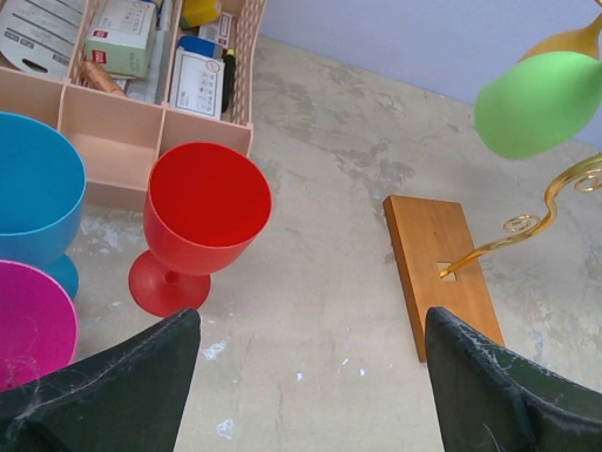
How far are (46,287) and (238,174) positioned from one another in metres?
0.146

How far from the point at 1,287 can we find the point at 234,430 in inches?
9.05

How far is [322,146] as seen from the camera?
0.606m

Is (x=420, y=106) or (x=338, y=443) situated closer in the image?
(x=338, y=443)

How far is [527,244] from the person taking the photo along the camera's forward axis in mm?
676

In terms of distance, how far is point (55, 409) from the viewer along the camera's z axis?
73 millimetres

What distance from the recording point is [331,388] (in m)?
0.453

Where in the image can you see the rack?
[566, 183]

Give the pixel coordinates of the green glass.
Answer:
[539, 102]

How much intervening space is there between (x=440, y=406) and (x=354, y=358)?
1.202ft

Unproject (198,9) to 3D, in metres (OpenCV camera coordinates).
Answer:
(-0.126, -0.268, 0.585)

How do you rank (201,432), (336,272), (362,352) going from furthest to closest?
(336,272)
(362,352)
(201,432)

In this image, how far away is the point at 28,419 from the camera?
0.066 meters

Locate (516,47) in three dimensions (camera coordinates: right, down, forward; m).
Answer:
(0.339, -0.280, 0.696)

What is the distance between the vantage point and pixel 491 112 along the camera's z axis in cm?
38.3

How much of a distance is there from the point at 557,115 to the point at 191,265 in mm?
299

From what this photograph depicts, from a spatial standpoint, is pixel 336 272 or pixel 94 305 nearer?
pixel 94 305

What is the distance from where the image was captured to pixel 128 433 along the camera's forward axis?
97mm

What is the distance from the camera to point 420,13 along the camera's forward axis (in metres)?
0.645
